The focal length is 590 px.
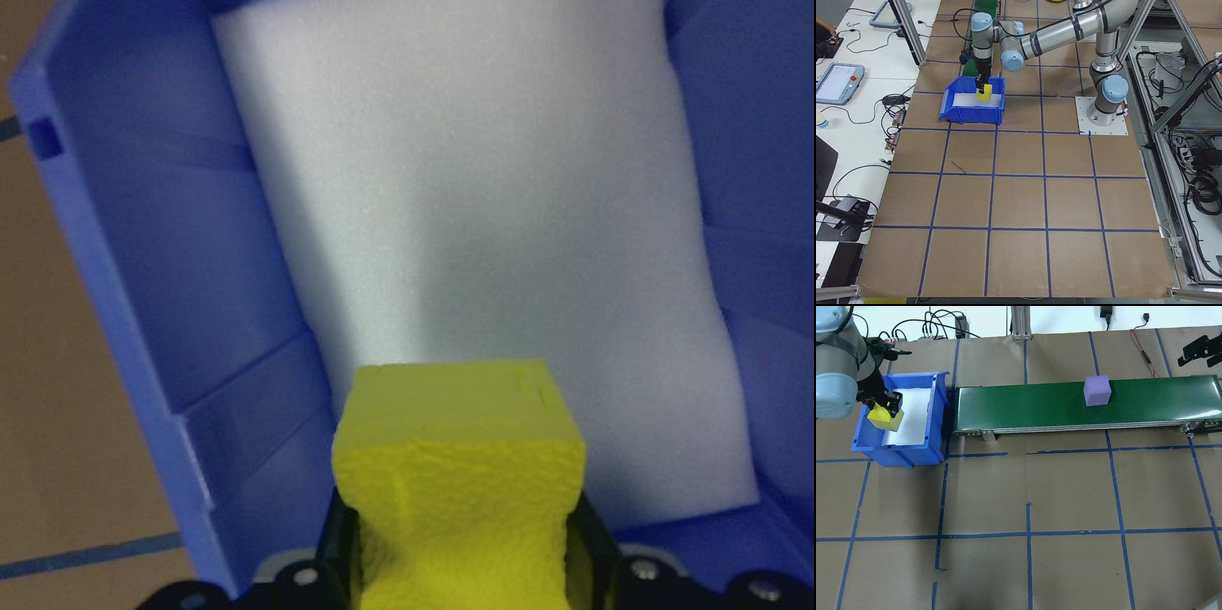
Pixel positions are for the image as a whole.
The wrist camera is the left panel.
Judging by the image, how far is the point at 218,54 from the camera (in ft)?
0.803

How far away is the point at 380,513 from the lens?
0.146 m

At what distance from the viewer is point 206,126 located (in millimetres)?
220

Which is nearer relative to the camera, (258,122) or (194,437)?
(194,437)

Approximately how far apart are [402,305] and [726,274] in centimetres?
12.6

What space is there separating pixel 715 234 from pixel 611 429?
0.088 meters

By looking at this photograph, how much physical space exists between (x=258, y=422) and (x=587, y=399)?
134mm

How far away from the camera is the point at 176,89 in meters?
0.204

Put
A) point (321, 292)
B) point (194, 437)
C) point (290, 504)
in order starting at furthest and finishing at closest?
point (321, 292) → point (290, 504) → point (194, 437)

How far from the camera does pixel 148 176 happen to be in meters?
0.177

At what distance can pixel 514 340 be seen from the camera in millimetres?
248

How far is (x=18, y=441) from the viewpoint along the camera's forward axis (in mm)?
310

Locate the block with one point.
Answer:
(457, 488)

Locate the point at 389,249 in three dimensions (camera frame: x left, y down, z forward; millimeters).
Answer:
(10, -24, 250)

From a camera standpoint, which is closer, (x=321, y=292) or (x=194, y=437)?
(x=194, y=437)

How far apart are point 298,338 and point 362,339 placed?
2.8 centimetres

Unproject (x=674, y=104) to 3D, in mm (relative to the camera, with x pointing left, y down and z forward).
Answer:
(-100, -76, 224)

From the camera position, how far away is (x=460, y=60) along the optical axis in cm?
23.3
